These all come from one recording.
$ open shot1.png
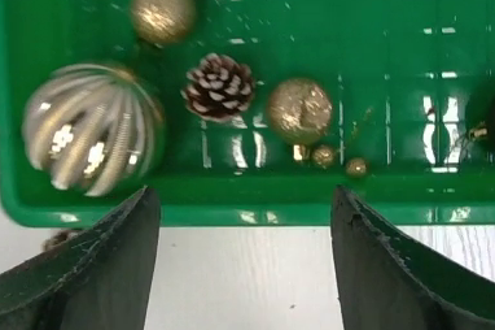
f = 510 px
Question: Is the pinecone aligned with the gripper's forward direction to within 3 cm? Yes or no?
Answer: No.

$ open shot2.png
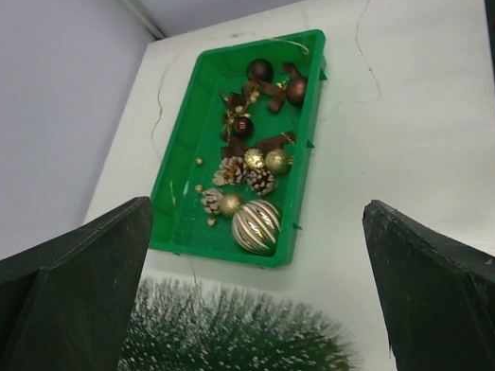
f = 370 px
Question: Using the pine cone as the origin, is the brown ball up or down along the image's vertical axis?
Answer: Up.

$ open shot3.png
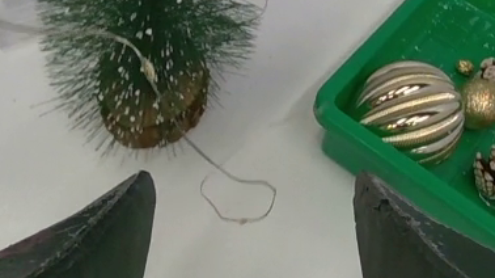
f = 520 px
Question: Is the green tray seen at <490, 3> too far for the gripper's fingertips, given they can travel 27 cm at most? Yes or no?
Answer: Yes.

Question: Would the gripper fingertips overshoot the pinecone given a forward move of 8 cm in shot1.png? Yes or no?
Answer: No.

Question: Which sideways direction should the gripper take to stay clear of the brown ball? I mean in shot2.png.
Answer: Left.

